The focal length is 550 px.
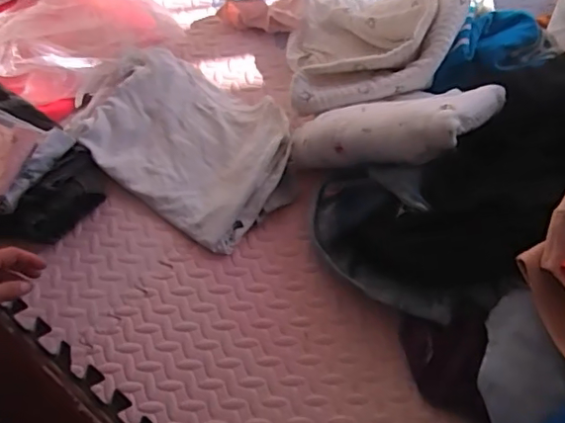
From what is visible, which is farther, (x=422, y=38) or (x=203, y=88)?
(x=203, y=88)

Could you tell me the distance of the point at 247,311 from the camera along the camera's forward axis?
0.706 meters

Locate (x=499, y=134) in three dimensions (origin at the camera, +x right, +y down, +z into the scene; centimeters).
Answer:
(27.5, -9.8, 70.8)

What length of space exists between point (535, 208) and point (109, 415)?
543mm

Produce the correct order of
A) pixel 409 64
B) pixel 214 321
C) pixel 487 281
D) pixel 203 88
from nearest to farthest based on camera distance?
pixel 487 281
pixel 214 321
pixel 409 64
pixel 203 88

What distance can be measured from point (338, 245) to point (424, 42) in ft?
1.046

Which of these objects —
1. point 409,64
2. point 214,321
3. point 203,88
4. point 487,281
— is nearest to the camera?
point 487,281

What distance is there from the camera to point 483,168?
0.690m

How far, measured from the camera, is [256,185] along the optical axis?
2.457 ft

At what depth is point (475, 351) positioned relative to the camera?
63.5cm

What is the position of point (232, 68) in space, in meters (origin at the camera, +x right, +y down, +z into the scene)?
(-0.083, -0.233, 0.894)

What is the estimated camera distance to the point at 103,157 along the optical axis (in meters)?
0.782

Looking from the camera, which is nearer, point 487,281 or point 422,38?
point 487,281

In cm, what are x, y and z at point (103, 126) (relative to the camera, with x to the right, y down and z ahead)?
(-26.1, -12.5, 79.3)

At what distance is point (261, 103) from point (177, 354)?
0.382 metres

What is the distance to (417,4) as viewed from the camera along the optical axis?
2.639 feet

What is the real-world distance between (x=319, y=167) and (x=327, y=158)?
0.94 inches

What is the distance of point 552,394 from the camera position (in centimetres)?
57.4

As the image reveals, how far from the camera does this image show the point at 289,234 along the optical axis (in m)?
0.757

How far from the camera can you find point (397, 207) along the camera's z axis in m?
0.700

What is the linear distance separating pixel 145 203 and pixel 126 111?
15.0cm

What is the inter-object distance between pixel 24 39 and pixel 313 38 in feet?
1.454
